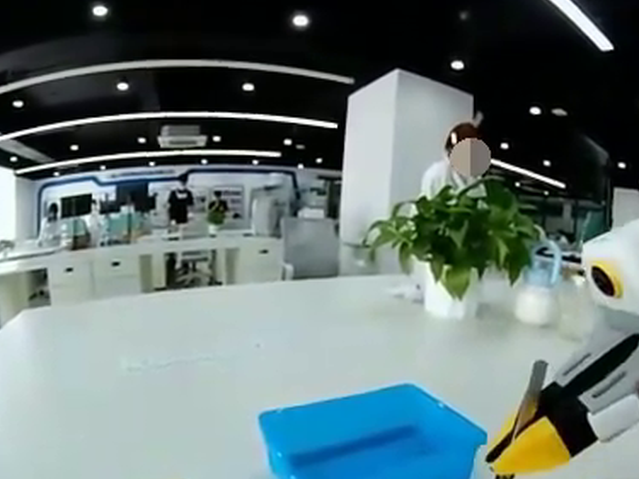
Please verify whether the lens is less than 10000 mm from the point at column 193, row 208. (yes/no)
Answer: yes
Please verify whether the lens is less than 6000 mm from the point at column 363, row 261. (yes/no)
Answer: yes
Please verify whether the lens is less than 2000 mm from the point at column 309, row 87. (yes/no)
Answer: no
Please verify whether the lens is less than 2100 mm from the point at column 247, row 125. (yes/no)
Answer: no
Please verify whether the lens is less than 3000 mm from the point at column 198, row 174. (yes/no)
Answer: no
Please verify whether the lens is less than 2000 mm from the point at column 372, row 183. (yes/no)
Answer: no
